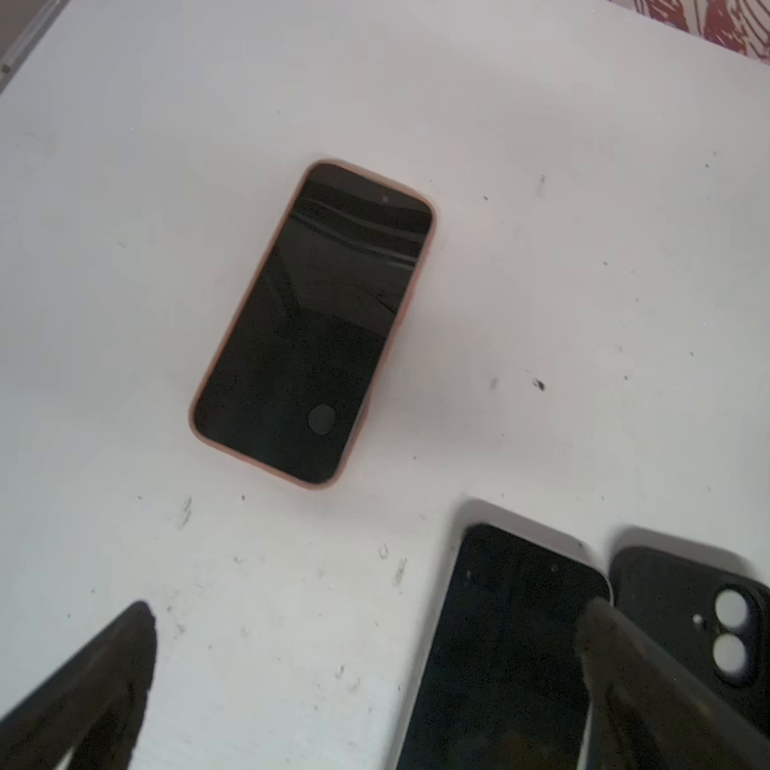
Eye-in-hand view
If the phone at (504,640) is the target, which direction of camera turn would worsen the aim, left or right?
left

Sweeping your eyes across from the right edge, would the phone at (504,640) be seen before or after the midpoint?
before

